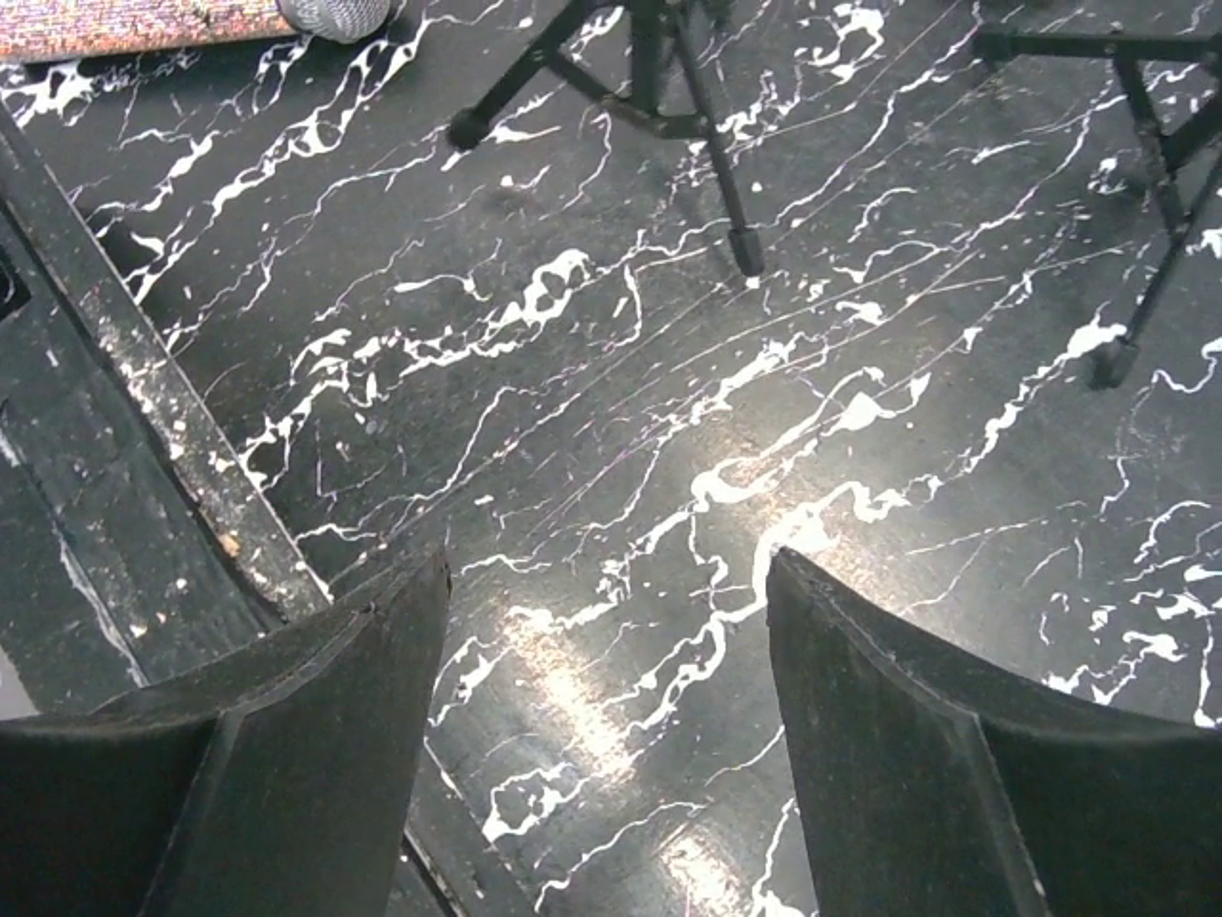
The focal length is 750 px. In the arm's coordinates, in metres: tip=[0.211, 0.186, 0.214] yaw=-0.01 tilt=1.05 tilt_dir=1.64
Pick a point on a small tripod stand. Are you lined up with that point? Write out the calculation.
Small tripod stand: at (468, 132)
Spot straight below the gripper: (661, 586)
Offset right in the image ~ -0.099 m
Offset up in the image ~ 0.233 m
Image right, in the arm's axes = (cos(yaw), sin(yaw)) = (cos(-0.01), sin(-0.01)) = (1.000, -0.010)
Image up, in the arm's axes = (-sin(yaw), cos(yaw)) = (0.010, 1.000)
Move = offset right * image right + offset up * image up = -0.099 * (1.000, -0.010) + 0.233 * (0.010, 1.000) = (-0.097, 0.234) m
Target = tip + move = (0.211, 0.186) + (-0.097, 0.234) = (0.114, 0.420) m
Distance to move = sqrt((-0.097)**2 + 0.234**2) = 0.253 m
Lined up (within 0.02 m)? 0.253 >= 0.02, so no
